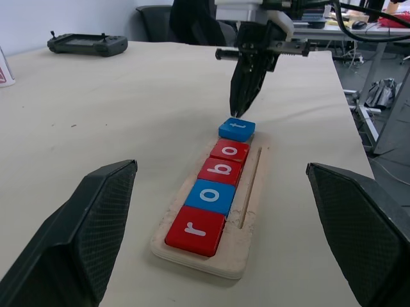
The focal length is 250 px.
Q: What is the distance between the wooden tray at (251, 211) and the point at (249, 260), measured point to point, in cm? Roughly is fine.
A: Approximately 3 cm.
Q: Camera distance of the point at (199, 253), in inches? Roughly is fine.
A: It's roughly 5 in from the lens.
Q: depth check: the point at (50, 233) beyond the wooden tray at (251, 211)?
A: No.
